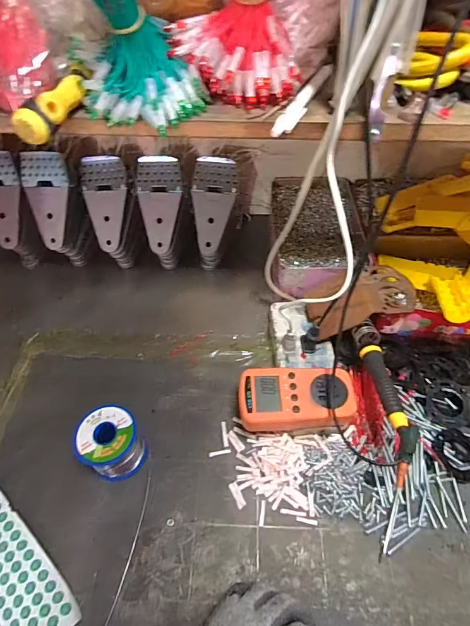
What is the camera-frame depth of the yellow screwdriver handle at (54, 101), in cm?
30.4
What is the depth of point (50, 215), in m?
0.555
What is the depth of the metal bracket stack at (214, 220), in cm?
58.4
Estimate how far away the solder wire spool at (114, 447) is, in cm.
42.4
